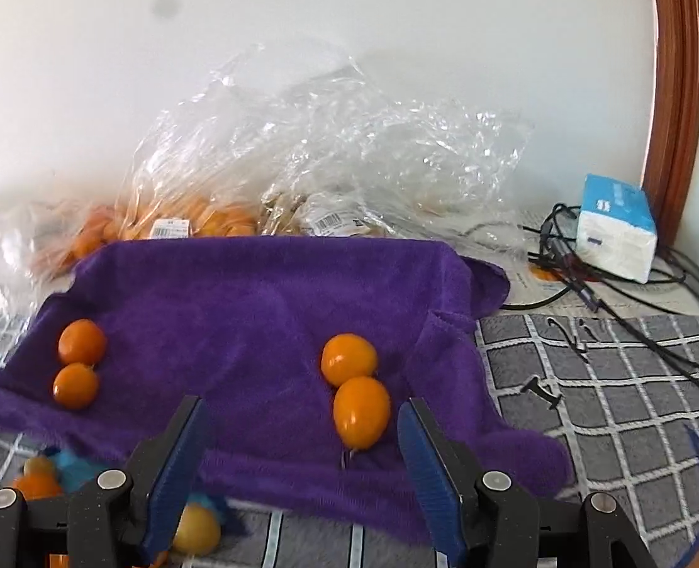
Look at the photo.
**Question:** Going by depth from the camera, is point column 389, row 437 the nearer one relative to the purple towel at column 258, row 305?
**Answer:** Yes

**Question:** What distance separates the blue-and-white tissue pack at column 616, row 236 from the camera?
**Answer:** 31.5 cm

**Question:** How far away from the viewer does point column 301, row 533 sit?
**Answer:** 16.7 cm

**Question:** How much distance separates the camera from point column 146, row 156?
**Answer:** 38.7 cm

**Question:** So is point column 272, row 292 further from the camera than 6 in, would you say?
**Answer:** Yes

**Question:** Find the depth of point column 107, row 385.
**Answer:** 23.7 cm

